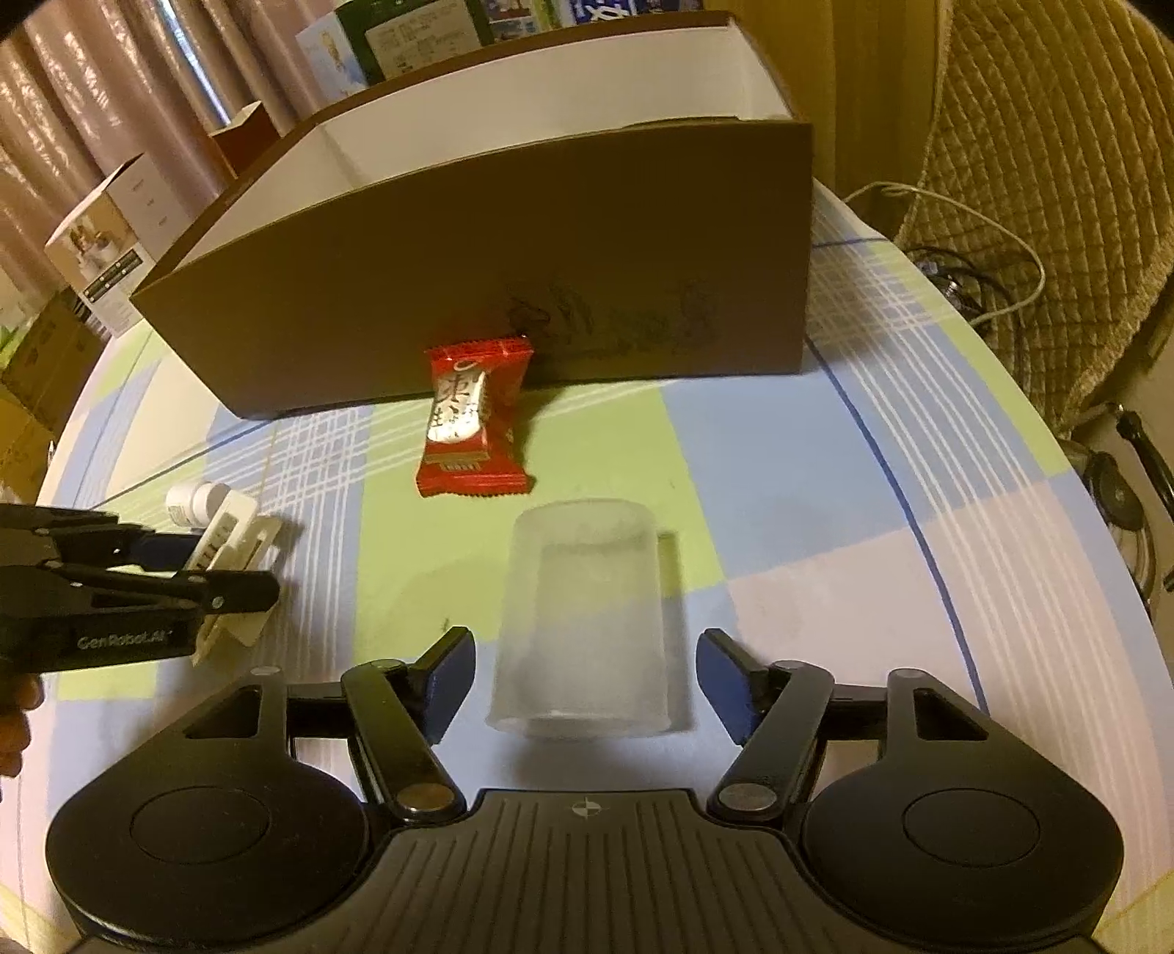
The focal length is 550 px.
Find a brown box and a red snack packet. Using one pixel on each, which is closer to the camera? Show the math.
Brown box: at (601, 190), depth ~ 15.8 cm
Red snack packet: at (475, 376), depth ~ 21.9 cm
Comparison: 15.8 < 21.9
Answer: brown box
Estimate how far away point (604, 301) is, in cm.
20.3
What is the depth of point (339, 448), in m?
0.271
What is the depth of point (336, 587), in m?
0.223
